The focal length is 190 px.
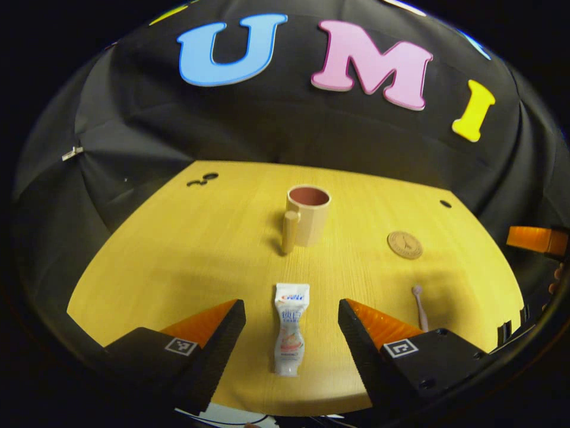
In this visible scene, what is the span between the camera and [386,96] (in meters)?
0.373

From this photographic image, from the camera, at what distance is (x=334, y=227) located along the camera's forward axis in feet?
1.298

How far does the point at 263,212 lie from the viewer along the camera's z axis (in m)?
0.425

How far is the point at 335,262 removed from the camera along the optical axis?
31.7 centimetres

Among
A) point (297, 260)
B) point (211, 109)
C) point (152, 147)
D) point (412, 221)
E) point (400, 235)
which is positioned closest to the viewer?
point (297, 260)

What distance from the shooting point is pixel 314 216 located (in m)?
0.307

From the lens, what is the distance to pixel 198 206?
433 millimetres

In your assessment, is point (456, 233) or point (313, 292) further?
point (456, 233)

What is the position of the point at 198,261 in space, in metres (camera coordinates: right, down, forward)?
(-0.154, 0.093, 0.303)

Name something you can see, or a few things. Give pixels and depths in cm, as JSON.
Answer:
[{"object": "cup", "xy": [307, 215], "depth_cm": 30.3}, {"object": "desk", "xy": [170, 249], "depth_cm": 31.6}, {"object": "toothpaste", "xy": [291, 328], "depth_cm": 20.1}]

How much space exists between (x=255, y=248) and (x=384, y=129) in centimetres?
51.6

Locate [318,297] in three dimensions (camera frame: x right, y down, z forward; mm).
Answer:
(50, 143, 259)

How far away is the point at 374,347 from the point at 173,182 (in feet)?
2.130

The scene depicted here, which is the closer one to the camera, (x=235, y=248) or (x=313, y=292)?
(x=313, y=292)

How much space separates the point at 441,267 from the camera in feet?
0.951

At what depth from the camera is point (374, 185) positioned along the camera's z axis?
56.0 cm

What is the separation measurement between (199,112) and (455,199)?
39.81 inches

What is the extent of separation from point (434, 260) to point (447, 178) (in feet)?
1.567
